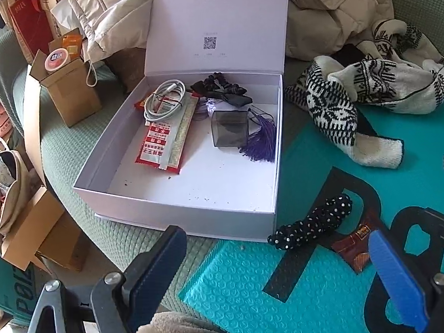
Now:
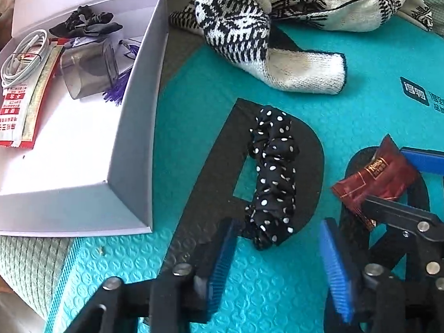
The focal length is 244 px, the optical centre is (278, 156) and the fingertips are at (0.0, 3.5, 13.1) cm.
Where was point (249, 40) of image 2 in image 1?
[344, 131]
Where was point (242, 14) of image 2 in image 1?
[339, 106]
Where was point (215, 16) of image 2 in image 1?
[321, 106]
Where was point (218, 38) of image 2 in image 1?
[323, 123]
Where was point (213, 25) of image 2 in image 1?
[320, 113]
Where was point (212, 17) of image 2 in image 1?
[319, 106]
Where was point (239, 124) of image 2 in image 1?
[333, 183]
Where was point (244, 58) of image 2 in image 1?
[340, 141]
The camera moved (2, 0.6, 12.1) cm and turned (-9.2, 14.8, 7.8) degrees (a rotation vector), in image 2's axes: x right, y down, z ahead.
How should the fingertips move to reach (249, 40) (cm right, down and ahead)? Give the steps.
Same point in image 1: (344, 131)
Lens distortion: too large to triangulate
Estimated depth: about 17.7 cm
Right of the camera: about -2.3 cm
Down from the camera: about -9.1 cm
From the fingertips = (right, down, depth) - fingertips = (-2.3, -9.1, 17.7) - (0.0, 3.5, 13.1) = (-2.3, -12.6, 4.6) cm
Would closing now pinch that exact spot? no
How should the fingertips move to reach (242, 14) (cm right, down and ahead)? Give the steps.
Same point in image 1: (339, 106)
Lens distortion: too large to triangulate
Estimated depth: about 19.8 cm
Right of the camera: about -3.3 cm
Down from the camera: about -13.2 cm
From the fingertips = (right, down, depth) - fingertips = (-3.3, -13.2, 19.8) - (0.0, 3.5, 13.1) = (-3.3, -16.7, 6.7) cm
Would closing now pinch that exact spot? no
